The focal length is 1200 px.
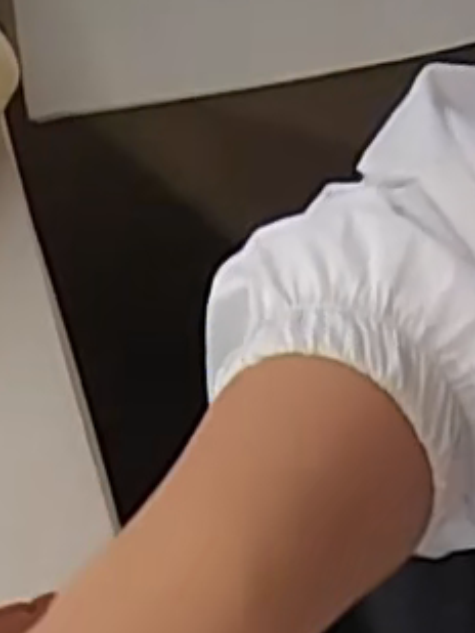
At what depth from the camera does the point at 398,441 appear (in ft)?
1.07

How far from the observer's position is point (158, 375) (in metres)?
0.82

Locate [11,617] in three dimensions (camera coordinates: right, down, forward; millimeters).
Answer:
(-70, 93, 375)

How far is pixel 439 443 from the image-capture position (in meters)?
0.34

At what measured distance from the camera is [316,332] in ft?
1.12

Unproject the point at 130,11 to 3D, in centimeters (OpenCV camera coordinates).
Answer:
(-5.7, -16.5, 63.4)

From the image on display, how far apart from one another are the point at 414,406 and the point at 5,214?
0.614ft

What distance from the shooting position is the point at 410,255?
1.141 feet

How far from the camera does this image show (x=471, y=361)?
1.139ft

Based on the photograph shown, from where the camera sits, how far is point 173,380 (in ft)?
2.70

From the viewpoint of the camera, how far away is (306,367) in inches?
13.17

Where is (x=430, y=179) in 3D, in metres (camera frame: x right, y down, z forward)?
(0.059, -0.042, 0.372)

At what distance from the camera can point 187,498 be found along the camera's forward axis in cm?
28.0
